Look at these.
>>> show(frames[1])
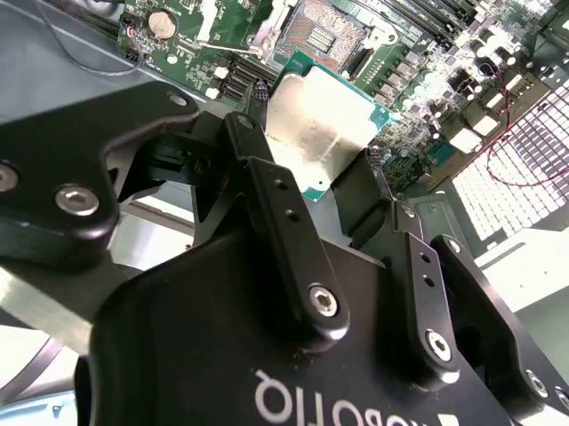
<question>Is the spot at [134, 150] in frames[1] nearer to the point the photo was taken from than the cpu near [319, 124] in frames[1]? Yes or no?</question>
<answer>yes</answer>
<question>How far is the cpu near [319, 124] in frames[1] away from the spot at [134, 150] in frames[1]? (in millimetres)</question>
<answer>Close to 79 millimetres.</answer>
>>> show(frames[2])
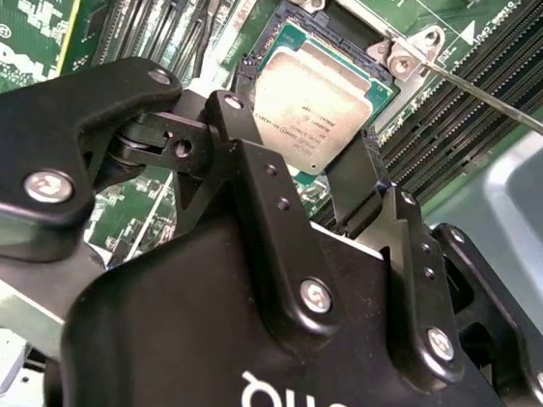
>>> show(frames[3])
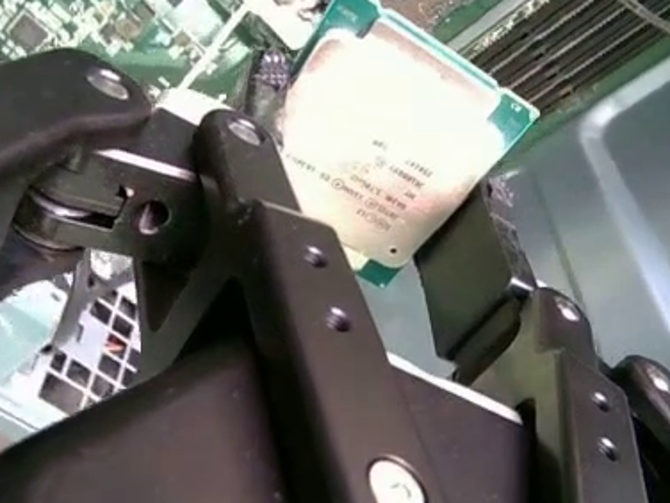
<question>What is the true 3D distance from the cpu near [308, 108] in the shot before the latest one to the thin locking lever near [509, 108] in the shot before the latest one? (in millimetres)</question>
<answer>Close to 67 millimetres.</answer>
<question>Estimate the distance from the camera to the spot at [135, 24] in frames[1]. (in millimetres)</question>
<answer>It's 269 millimetres away.</answer>
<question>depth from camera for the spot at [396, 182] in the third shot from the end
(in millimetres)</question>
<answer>The spot at [396, 182] in the third shot from the end sits about 372 millimetres away.</answer>
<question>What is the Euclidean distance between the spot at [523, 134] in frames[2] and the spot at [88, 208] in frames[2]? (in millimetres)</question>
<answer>It comes to 173 millimetres.</answer>
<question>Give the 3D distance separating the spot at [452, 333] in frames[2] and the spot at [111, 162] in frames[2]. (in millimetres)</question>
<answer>Around 92 millimetres, point to point.</answer>
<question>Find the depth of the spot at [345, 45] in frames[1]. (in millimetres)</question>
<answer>276 millimetres from the camera.</answer>
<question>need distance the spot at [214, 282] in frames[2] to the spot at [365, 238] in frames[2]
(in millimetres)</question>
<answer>The distance is about 67 millimetres.</answer>
